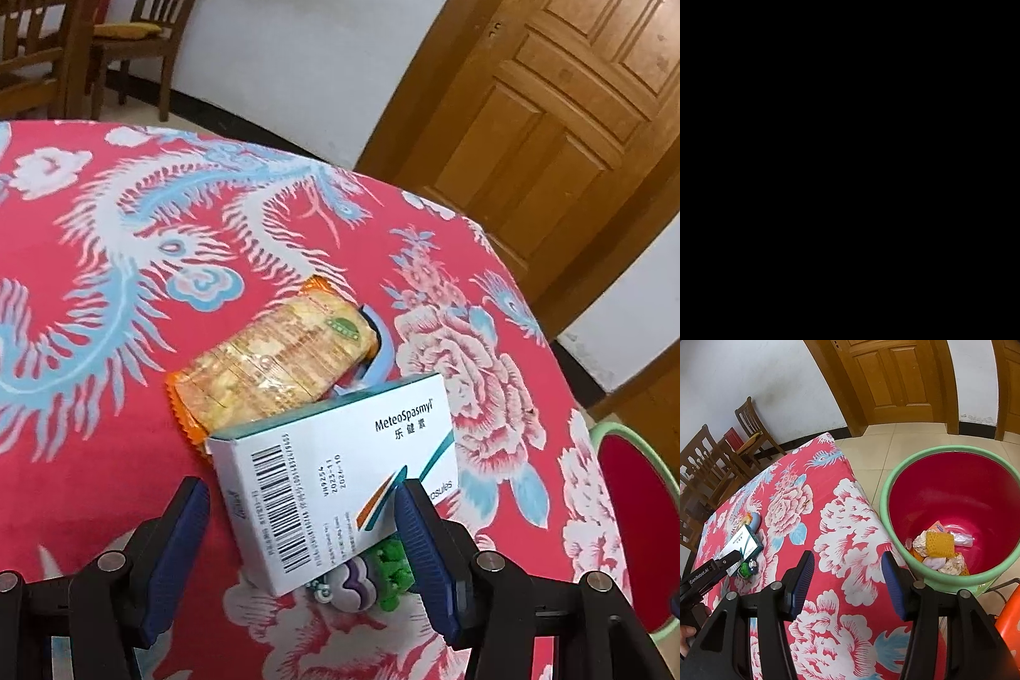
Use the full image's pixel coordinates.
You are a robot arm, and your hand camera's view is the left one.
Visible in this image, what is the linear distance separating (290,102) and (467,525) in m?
1.567

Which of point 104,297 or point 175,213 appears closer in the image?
point 104,297

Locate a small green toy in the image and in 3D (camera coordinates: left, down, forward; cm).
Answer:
[393,573], at (-1.9, 7.6, 11.0)

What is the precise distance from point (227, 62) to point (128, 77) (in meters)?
0.617

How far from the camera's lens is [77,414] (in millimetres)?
114

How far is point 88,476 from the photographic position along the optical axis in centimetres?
10.3

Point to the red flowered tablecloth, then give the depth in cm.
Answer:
[20,458], 9.4 cm

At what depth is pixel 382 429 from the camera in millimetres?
124

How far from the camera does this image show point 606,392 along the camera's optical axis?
1.301 meters

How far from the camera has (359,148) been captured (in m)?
1.327

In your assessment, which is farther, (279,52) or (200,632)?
(279,52)

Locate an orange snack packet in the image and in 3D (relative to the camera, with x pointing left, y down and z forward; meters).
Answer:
(270, 357), at (0.025, 0.006, 0.140)

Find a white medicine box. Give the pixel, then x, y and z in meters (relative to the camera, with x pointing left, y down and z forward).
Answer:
[340,477], at (0.000, 0.041, 0.110)

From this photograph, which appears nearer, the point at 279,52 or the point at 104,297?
the point at 104,297

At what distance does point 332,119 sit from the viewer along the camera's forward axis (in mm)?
1298

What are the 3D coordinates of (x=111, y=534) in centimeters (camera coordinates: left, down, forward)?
(7.2, 6.0, 9.5)

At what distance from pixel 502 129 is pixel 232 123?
1092 mm

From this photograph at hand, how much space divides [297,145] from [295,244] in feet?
4.587

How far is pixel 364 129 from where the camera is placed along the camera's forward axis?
1274mm

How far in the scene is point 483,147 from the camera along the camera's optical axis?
1286 millimetres

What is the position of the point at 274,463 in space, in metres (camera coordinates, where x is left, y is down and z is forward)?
(0.017, 0.033, 0.098)
